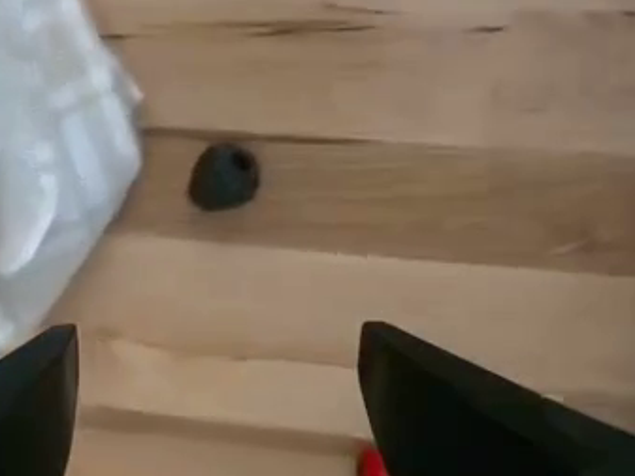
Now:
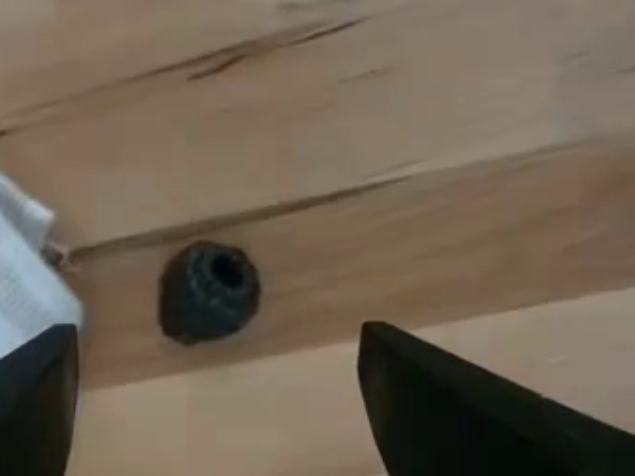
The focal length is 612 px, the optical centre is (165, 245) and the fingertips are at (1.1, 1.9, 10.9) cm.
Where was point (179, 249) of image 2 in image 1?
[215, 144]
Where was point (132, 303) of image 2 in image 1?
[173, 176]
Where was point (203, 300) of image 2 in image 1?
[221, 177]
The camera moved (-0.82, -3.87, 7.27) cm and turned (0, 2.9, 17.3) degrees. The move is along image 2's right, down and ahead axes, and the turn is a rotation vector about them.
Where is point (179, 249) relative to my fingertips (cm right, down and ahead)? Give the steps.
Match in image 1: (215, 144)
Lens distortion: small
Corrected for the turn = (215, 144) rotated by (0, -2.9, -17.3) degrees = (152, 139)
Shift in y = 139 − 249 = -110 px
Pixels from centre = 139 − 245 = -106 px
Depth = (focal length × move down − pixels from centre × move ahead) ÷ shift = (612 × (-3.87) − (-106) × 7.27) ÷ (-110) = (-2368.44 − (-770.62)) ÷ (-110) = -1597.82 ÷ (-110) = 14.5 cm
Right of the camera = (x − centre x) × depth ÷ focal length = (179 − 165) × 14.5 ÷ 612 = 0.3 cm
Down from the camera = (y − centre y) × depth ÷ focal length = (249 − 245) × 14.5 ÷ 612 = 0.1 cm
From the fingertips = (right, down, depth) − fingertips = (0.3, 0.1, 14.5) − (1.1, 1.9, 10.9) = (-0.8, -1.8, 3.6) cm
Is that point where the fingertips would close? no
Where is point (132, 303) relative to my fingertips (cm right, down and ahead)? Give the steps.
Match in image 1: (173, 176)
Lens distortion: small
Corrected for the turn = (173, 176) rotated by (0, -2.9, -17.3) degrees = (122, 181)
Shift in y = 181 − 303 = -122 px
Pixels from centre = 181 − 245 = -64 px
Depth = (focal length × move down − pixels from centre × move ahead) ÷ shift = (612 × (-3.87) − (-64) × 7.27) ÷ (-122) = (-2368.44 − (-465.28)) ÷ (-122) = -1903.16 ÷ (-122) = 15.6 cm
Right of the camera = (x − centre x) × depth ÷ focal length = (132 − 165) × 15.6 ÷ 612 = -0.8 cm
Down from the camera = (y − centre y) × depth ÷ focal length = (303 − 245) × 15.6 ÷ 612 = 1.5 cm
From the fingertips = (right, down, depth) − fingertips = (-0.8, 1.5, 15.6) − (1.1, 1.9, 10.9) = (-1.9, -0.4, 4.7) cm
Is that point where the fingertips would close? no
